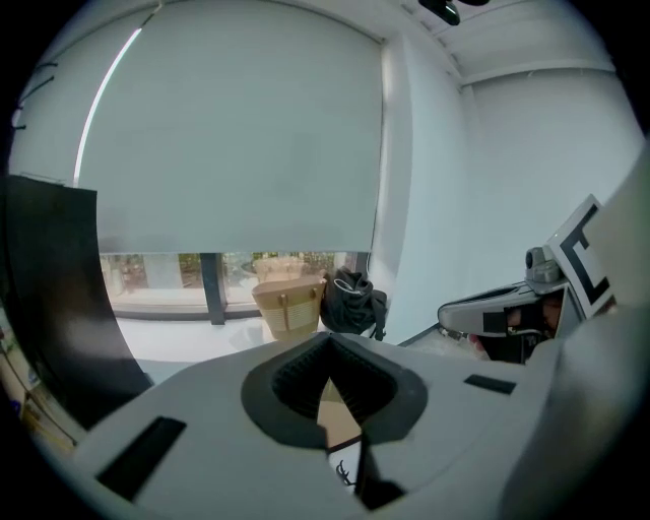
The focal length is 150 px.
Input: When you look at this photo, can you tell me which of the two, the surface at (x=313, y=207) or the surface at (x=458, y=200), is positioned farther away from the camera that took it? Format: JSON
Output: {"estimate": "surface at (x=458, y=200)"}
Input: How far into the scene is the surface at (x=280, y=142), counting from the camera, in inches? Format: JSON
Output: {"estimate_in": 21.9}
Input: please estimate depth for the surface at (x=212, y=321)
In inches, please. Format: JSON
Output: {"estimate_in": 25.5}
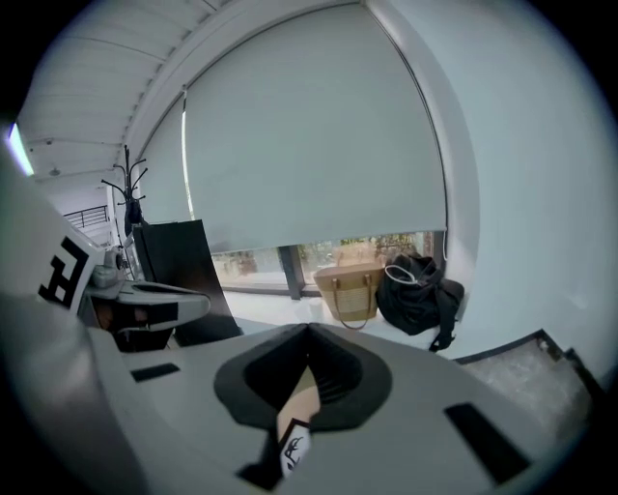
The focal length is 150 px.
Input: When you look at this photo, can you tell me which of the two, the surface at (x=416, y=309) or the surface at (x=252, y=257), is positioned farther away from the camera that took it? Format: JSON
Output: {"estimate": "surface at (x=252, y=257)"}
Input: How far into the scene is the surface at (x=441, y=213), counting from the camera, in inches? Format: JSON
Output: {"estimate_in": 21.0}
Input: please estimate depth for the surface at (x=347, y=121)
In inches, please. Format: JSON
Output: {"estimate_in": 21.5}
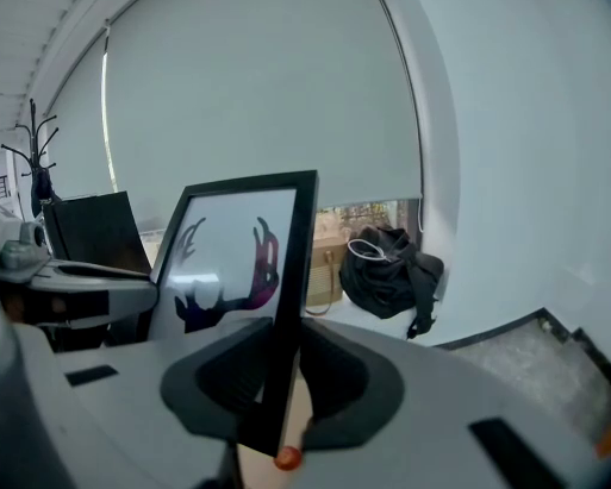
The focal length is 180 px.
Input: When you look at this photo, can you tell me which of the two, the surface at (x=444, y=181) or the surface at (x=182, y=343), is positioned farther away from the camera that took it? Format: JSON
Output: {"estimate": "surface at (x=444, y=181)"}
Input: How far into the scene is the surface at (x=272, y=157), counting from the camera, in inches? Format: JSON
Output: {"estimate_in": 26.0}
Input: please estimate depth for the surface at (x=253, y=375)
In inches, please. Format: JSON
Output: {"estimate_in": 3.4}
